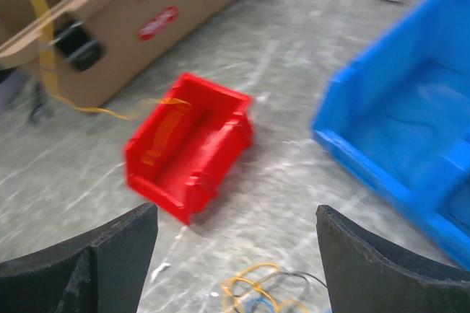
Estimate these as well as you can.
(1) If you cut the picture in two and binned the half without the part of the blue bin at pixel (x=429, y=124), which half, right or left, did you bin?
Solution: left
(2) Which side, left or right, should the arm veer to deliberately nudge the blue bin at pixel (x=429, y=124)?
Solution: right
